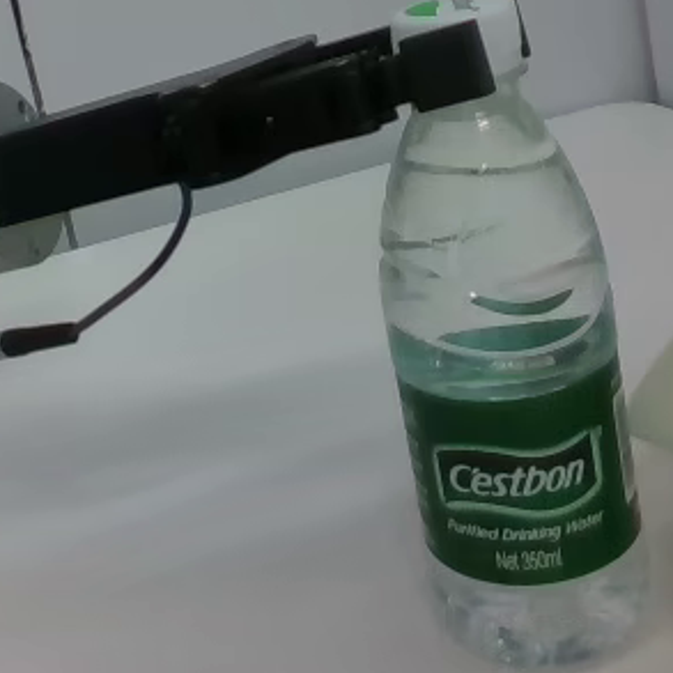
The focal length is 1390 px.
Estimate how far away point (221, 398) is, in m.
0.569
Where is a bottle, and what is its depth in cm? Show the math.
Location: (494, 285)
Endpoints: (391, 352), (612, 313)
Span in the image = sqrt((612 - 391)^2 + (352 - 313)^2) = 224 px
Actual span ≈ 5.7 cm
Distance = focal length * actual span / span in the image = 1390 * 5.7 / 224 = 35.4 cm
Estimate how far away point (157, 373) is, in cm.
60.6
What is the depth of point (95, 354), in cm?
63.9
